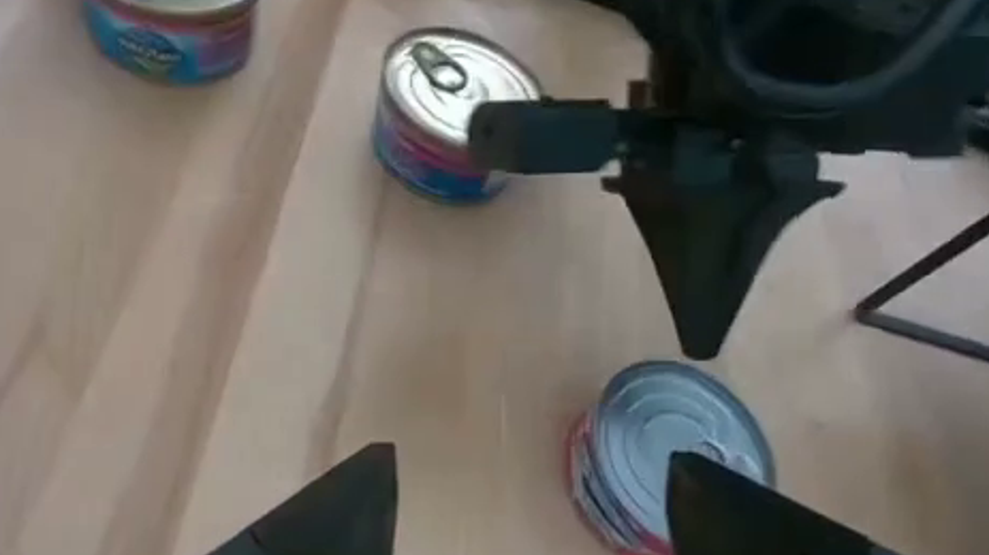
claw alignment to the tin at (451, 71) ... left: 2.3 cm and up: 6.8 cm
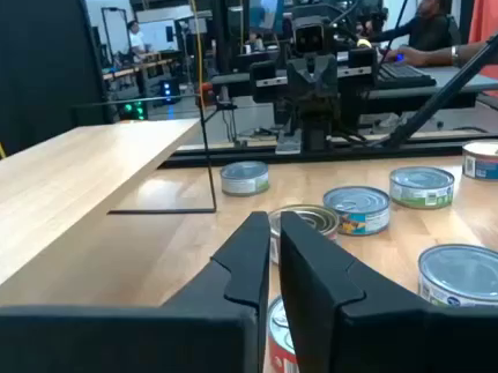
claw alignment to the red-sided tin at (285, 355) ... right: 2.8 cm and down: 16.7 cm
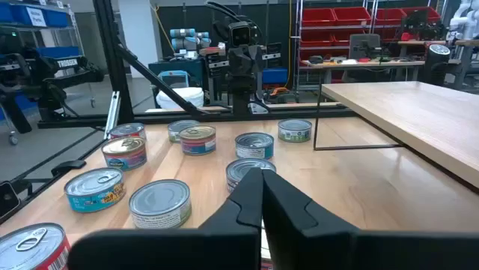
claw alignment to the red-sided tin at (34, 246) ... left: 24.6 cm and down: 15.6 cm
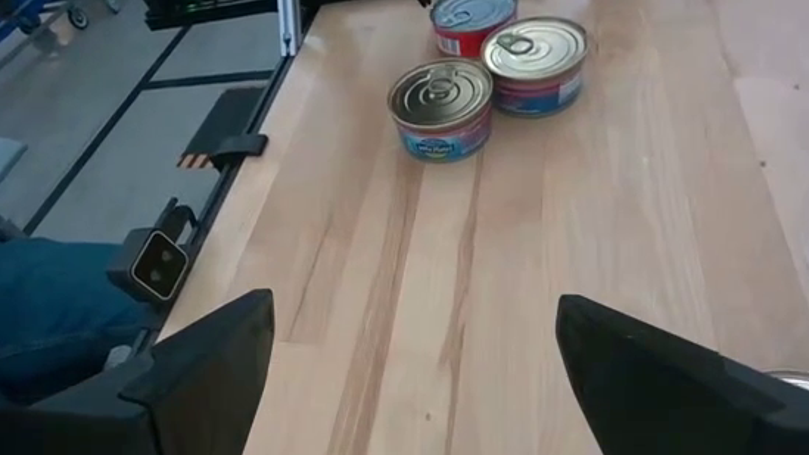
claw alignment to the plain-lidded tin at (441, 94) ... right: 4.1 cm and up: 2.2 cm
